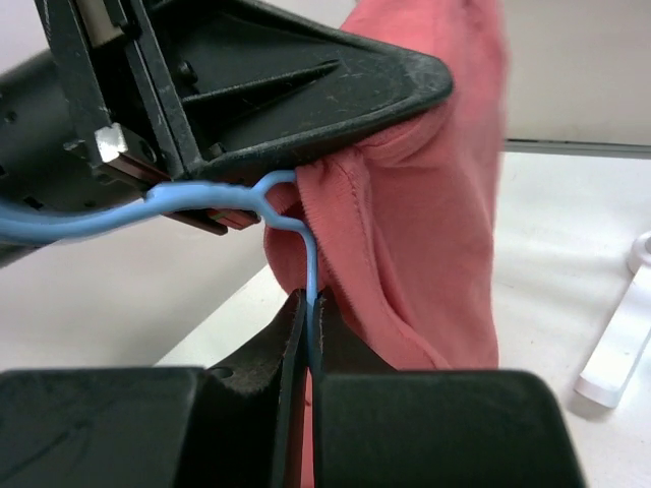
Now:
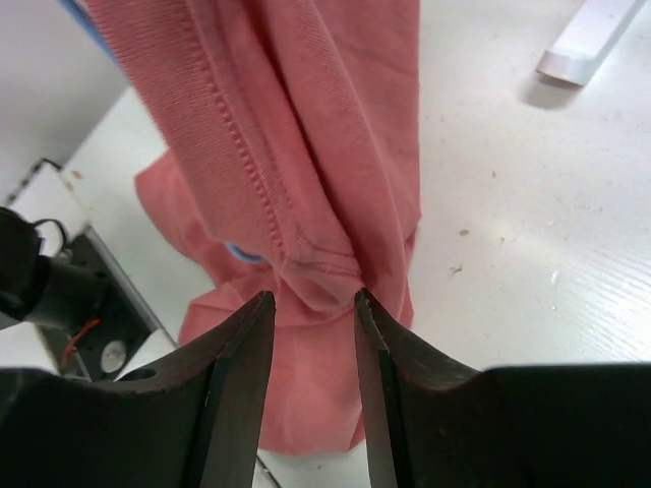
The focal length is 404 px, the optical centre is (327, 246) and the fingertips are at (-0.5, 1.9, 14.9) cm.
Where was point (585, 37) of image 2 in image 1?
[609, 368]
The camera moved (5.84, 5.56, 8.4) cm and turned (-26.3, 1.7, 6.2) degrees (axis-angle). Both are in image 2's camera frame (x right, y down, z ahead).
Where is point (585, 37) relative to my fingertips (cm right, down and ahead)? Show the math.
Same point in image 1: (609, 368)
Lens distortion: small
With the camera's turn undone = (609, 368) rotated by (26.3, -1.7, -6.2) degrees = (589, 149)
Disparity in y = 149 - 37 = 112 px
Pixels from centre = 149 - 246 = -97 px
Depth = (focal length * move down - pixels from centre * move ahead) / disparity = (404 * 5.56 - (-97) * 8.4) / 112 = (2246.24 - (-814.8)) / 112 = 3061.04 / 112 = 27.3 cm
Right of the camera ≈ 17.7 cm
Down from the camera ≈ -14.4 cm
From the fingertips = (right, down, depth) - fingertips = (17.7, -14.4, 27.3) - (-0.5, 1.9, 14.9) = (18.2, -16.3, 12.4) cm
If I closed now, would that point be between the fingertips? no
